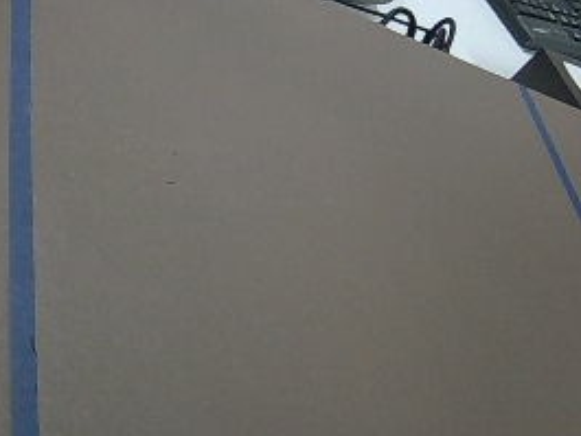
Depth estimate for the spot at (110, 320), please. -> 15.6 inches
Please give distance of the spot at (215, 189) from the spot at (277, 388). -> 4.2 inches
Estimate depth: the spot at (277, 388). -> 16.8 inches
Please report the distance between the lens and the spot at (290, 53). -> 23.8 inches
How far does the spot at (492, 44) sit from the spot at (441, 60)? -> 14.8 inches
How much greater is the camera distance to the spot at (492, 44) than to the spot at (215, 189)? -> 23.1 inches
